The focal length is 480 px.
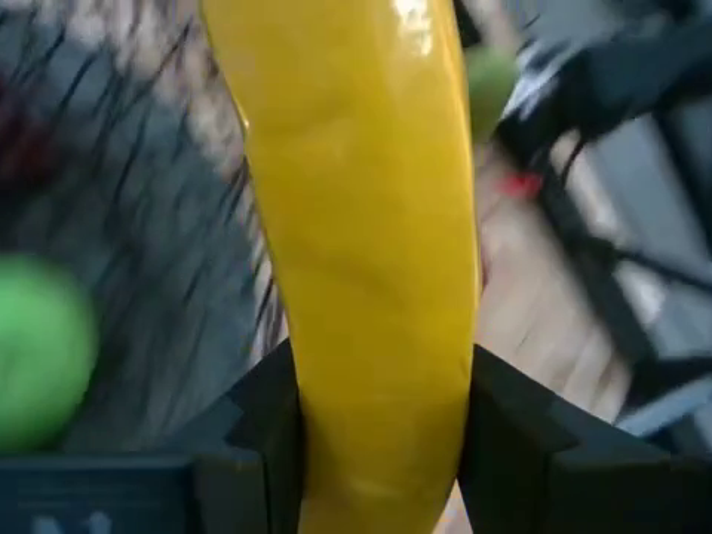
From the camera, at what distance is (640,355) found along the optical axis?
65.8 centimetres

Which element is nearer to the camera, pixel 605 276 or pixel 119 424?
pixel 119 424

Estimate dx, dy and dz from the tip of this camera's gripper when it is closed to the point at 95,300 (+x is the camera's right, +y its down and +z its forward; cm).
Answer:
(-16.3, 0.0, 17.4)

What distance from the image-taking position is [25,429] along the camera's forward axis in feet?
0.661

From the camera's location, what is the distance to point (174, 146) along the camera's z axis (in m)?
0.341

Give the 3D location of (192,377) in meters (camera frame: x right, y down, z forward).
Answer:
(-0.108, 0.073, 0.310)

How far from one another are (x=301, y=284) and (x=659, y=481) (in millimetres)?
47

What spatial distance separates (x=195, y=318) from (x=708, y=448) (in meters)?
0.721

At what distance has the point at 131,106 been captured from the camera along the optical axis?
32.8 centimetres

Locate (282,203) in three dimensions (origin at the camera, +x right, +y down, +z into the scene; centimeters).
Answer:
(-1.0, -0.9, 6.7)

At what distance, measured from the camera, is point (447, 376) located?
77mm

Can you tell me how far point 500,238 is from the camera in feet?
1.813

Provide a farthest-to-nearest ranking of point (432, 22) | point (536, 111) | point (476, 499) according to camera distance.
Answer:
point (536, 111) → point (476, 499) → point (432, 22)

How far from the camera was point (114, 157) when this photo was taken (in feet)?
1.023

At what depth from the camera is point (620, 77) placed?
485mm

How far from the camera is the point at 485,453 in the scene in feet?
0.258

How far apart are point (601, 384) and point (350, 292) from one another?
635 mm

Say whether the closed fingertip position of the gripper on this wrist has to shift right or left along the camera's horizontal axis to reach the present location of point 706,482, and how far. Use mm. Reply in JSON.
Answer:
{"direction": "right", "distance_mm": 24}

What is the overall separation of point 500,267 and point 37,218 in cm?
44.0

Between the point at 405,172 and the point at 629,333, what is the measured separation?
69.2 centimetres

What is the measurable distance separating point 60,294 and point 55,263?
0.070m

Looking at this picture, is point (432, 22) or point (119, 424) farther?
point (119, 424)

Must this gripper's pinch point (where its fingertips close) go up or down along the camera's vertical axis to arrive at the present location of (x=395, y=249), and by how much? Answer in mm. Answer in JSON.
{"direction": "up", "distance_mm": 23}

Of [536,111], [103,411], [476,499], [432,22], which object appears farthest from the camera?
[536,111]

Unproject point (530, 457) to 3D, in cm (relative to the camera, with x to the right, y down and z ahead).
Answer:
(2.3, 2.6, 6.5)

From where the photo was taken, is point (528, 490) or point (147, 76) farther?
point (147, 76)

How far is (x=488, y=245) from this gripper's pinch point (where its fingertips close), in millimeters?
452
